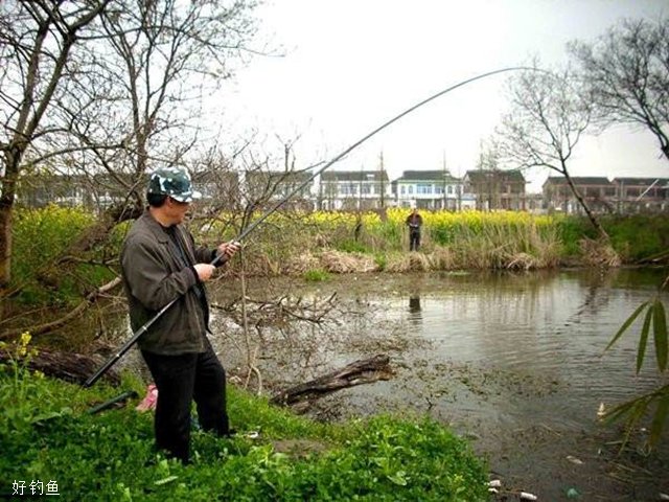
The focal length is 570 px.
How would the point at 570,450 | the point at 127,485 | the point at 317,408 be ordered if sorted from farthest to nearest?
1. the point at 317,408
2. the point at 570,450
3. the point at 127,485

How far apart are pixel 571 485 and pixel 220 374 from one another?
9.99 ft

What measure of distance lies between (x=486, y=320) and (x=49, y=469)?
31.9ft

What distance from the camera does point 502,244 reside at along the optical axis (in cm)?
2075

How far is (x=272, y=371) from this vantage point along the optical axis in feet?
25.7

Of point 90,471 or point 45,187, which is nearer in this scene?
point 90,471

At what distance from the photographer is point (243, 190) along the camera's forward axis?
776cm

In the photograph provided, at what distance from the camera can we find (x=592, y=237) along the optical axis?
2438 cm

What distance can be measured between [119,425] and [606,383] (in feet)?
20.0

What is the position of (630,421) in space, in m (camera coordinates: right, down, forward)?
(1.01, 0.58, 1.93)

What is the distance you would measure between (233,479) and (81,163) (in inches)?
182

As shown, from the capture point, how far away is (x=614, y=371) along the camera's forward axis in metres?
7.82

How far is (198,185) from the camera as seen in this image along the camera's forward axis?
8078 millimetres

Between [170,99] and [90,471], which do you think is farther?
[170,99]

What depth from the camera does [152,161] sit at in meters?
7.40

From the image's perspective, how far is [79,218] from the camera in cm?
855

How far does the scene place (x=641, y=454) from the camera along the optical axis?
526 cm

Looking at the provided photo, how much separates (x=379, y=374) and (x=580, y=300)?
30.7 feet

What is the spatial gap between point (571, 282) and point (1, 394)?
16905 millimetres

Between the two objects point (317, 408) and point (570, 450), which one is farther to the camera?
point (317, 408)

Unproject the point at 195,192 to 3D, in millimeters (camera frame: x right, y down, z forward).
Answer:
(-844, -354, 3465)

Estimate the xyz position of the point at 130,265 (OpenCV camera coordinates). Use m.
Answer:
(-1.15, 0.08, 3.19)

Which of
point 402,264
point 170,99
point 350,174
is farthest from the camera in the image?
point 350,174
